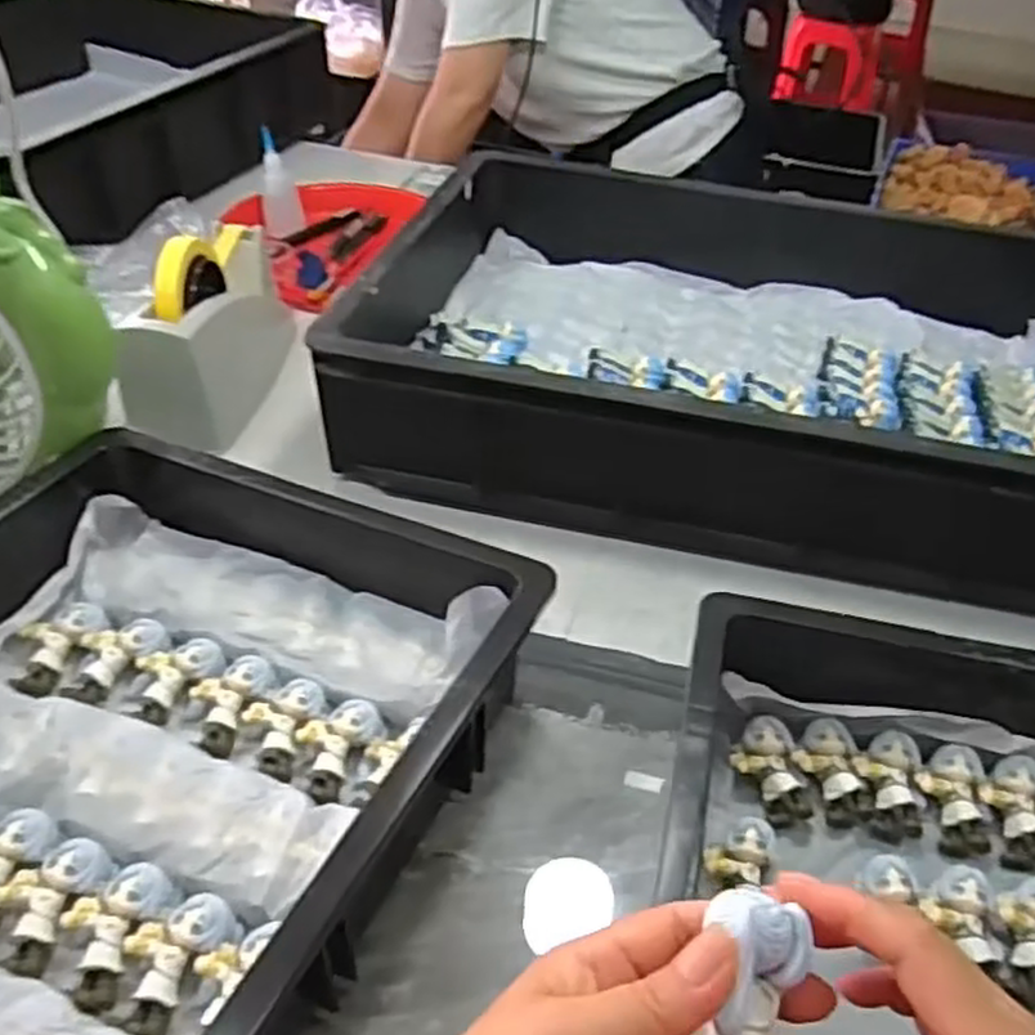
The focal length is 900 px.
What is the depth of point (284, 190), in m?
0.918
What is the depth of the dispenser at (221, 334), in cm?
72.2
